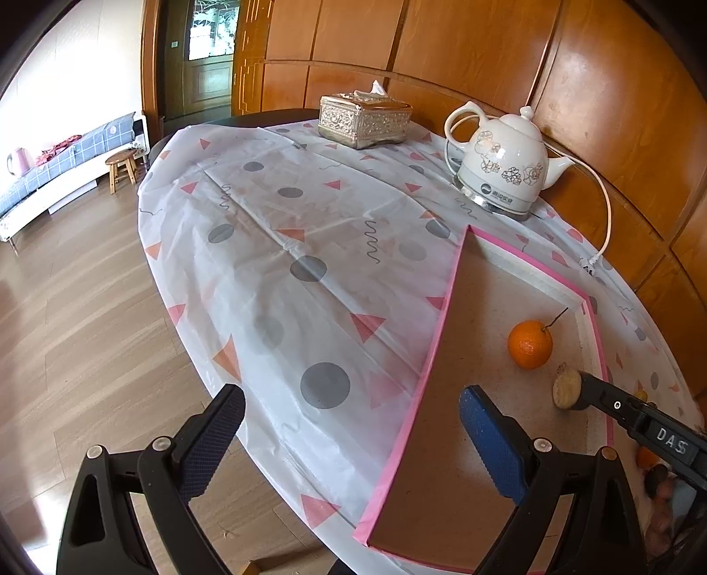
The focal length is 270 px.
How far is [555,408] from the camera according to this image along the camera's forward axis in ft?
0.56

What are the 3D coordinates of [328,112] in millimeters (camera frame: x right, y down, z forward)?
(-43, -377, 426)

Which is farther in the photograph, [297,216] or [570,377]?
[297,216]

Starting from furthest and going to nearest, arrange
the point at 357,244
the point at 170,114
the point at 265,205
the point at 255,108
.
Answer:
1. the point at 170,114
2. the point at 255,108
3. the point at 265,205
4. the point at 357,244

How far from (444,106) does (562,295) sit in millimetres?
505

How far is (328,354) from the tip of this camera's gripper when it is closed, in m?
0.05

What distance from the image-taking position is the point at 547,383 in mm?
185

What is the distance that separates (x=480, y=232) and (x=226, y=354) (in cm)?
27.3

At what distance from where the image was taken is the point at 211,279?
209 mm

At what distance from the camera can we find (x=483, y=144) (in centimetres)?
33.4

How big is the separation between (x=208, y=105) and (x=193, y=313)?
404.5 centimetres

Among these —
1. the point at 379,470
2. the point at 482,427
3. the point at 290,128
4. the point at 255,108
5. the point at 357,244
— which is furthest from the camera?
the point at 255,108

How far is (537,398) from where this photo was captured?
0.17 meters

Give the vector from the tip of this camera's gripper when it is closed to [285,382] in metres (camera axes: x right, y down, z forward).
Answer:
(-0.041, 0.013, 0.033)

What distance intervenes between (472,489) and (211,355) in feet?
0.67

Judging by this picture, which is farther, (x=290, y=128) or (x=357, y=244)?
(x=290, y=128)

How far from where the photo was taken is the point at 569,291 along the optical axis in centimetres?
24.8

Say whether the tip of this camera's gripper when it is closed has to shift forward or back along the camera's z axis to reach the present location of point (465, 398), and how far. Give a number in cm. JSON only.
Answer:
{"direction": "back", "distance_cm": 2.9}

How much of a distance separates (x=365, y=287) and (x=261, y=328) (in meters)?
0.09

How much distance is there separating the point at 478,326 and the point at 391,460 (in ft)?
0.45

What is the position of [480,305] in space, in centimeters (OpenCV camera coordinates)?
(11.7, -0.2, 22.7)

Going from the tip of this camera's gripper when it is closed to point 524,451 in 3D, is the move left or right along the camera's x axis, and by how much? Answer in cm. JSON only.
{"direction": "right", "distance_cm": 5.2}

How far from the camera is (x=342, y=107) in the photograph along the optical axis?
40.0 cm

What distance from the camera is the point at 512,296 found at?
0.809ft

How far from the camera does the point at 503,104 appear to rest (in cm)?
37.4

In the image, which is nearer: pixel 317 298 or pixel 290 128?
pixel 317 298

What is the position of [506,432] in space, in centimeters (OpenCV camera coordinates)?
(5.1, 4.1, 7.2)
